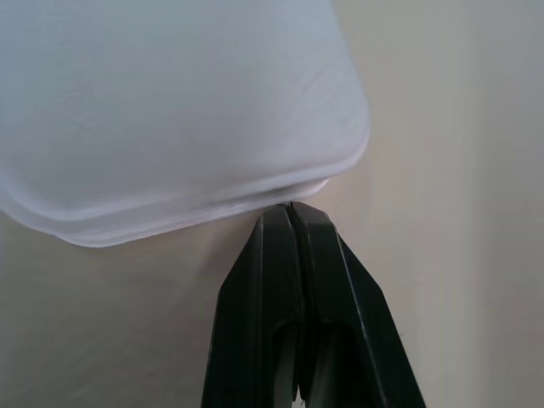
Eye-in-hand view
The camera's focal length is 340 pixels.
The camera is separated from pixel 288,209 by 7.4 centimetres.
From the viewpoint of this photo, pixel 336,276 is 6.2 centimetres away.
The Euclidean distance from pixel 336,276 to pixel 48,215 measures 6.1 centimetres.
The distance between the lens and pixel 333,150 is 8.5 centimetres.
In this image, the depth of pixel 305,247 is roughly 6.7 centimetres.
